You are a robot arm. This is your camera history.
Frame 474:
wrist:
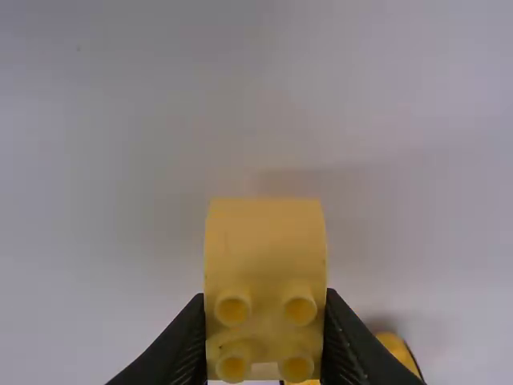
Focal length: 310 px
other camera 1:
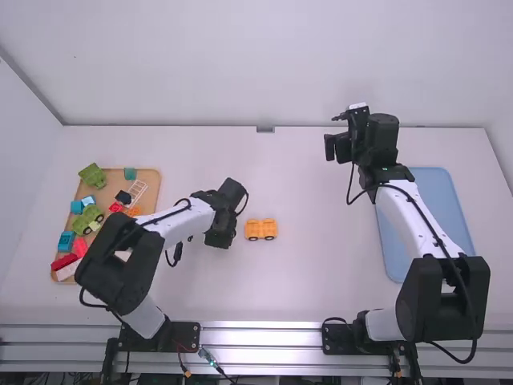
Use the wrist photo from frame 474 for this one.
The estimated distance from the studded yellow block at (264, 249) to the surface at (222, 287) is 1.4 cm.
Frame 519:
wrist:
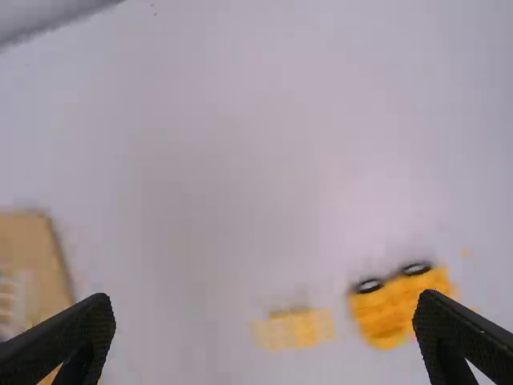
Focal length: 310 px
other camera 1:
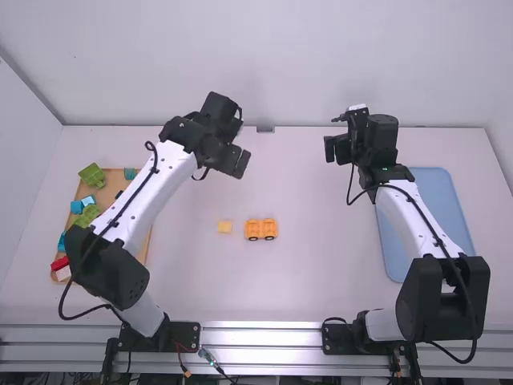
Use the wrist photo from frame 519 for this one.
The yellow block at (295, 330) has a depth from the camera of 32.6 cm.
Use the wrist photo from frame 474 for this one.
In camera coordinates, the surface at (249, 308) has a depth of 7.7 cm.
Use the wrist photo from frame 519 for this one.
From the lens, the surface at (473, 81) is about 31.7 cm away.
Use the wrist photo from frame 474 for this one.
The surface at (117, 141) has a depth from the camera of 9.9 cm.
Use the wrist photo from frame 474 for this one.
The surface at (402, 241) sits 13.2 cm from the camera.
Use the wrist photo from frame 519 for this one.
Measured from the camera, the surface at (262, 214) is 33.0 cm away.
